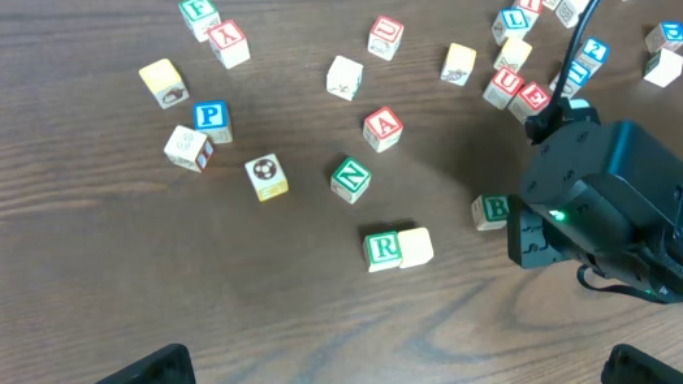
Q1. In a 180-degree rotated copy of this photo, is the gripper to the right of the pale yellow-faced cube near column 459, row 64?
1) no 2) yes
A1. 2

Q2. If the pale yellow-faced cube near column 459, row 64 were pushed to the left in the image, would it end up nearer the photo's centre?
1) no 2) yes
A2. 2

